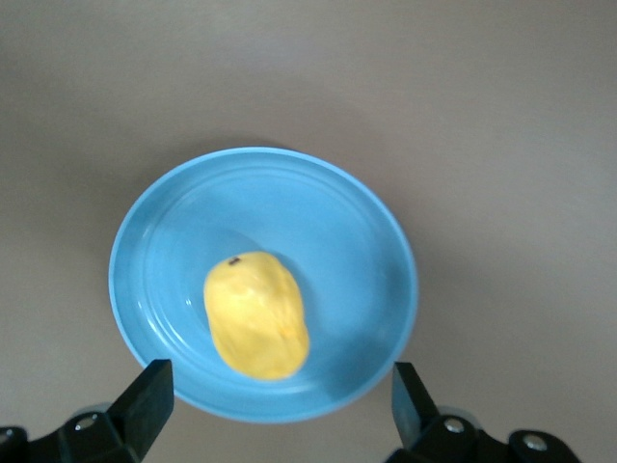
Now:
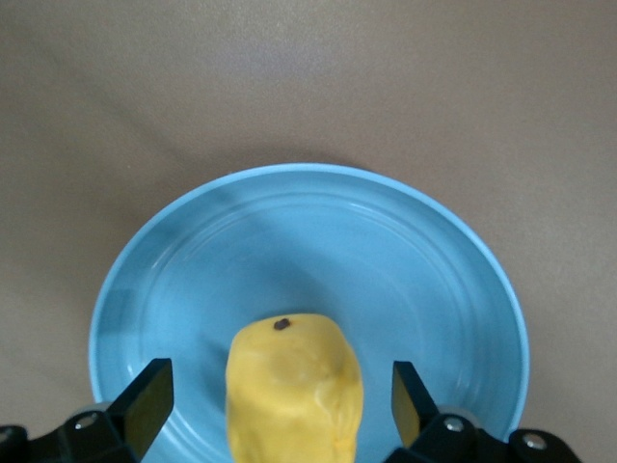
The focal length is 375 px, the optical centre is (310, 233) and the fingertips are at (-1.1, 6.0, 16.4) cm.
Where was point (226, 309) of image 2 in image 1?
[201, 258]
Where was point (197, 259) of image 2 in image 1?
[175, 225]
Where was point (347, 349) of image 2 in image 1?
[282, 271]
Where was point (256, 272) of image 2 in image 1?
[219, 229]
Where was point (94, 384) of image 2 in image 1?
[118, 321]
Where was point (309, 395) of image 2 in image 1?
[256, 302]
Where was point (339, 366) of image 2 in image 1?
[275, 281]
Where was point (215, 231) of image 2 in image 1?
[186, 203]
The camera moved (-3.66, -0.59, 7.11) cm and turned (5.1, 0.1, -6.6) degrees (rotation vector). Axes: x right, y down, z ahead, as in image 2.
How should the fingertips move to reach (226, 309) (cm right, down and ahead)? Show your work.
Match in image 1: (201, 258)
Lens distortion: small
Corrected for the turn = (201, 258) rotated by (-5.1, -0.1, 6.6) degrees = (195, 279)
Parallax in x = 195 - 226 = -31 px
Pixels from centre = 195 - 310 = -115 px
Depth = (focal length * move right - pixels from centre * move ahead) / parallax = (375 * (-3.66) - (-115) * 7.11) / (-31) = (-1372.5 - (-817.65)) / (-31) = -554.85 / (-31) = 17.9 cm
Right of the camera = (x - centre x) * depth / focal length = (226 - 310) * 17.9 / 375 = -4.0 cm
Down from the camera = (y - centre y) * depth / focal length = (309 - 233) * 17.9 / 375 = 3.6 cm
Offset = (right, down, depth) - fingertips = (-4.0, 3.6, 17.9) - (-1.1, 6.0, 16.4) = (-2.9, -2.4, 1.5) cm
Is that point where the fingertips would close? no
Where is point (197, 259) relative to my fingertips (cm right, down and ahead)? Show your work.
Match in image 1: (175, 225)
Lens distortion: small
Corrected for the turn = (175, 225) rotated by (-5.1, -0.1, 6.6) degrees = (174, 243)
Parallax in x = 174 - 197 = -23 px
Pixels from centre = 174 - 310 = -136 px
Depth = (focal length * move right - pixels from centre * move ahead) / parallax = (375 * (-3.66) - (-136) * 7.11) / (-23) = (-1372.5 - (-966.96)) / (-23) = -405.54 / (-23) = 17.6 cm
Right of the camera = (x - centre x) * depth / focal length = (197 - 310) * 17.6 / 375 = -5.3 cm
Down from the camera = (y - centre y) * depth / focal length = (259 - 233) * 17.6 / 375 = 1.2 cm
Offset = (right, down, depth) - fingertips = (-5.3, 1.2, 17.6) - (-1.1, 6.0, 16.4) = (-4.2, -4.8, 1.2) cm
Is that point where the fingertips would close? no
